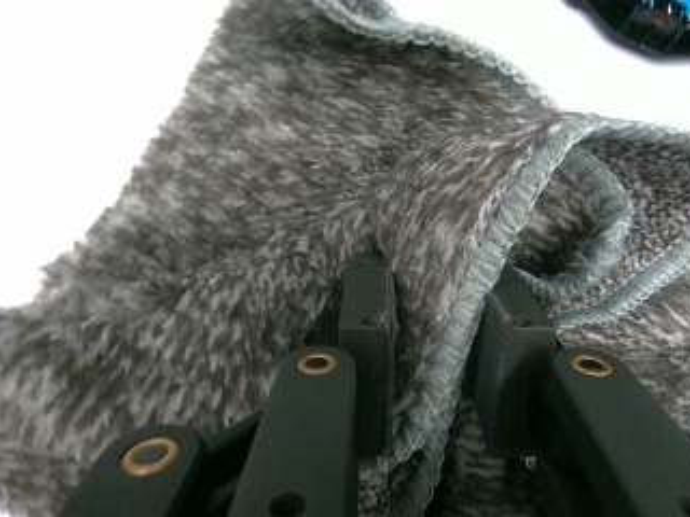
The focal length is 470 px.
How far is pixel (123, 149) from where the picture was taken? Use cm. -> 13.1cm.
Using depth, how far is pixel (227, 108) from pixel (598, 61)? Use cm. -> 10.3cm.
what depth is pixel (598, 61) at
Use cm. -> 12.7cm.
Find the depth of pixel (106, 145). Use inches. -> 5.3in.
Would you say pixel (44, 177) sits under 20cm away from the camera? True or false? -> True.
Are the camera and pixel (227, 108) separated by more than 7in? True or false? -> False.
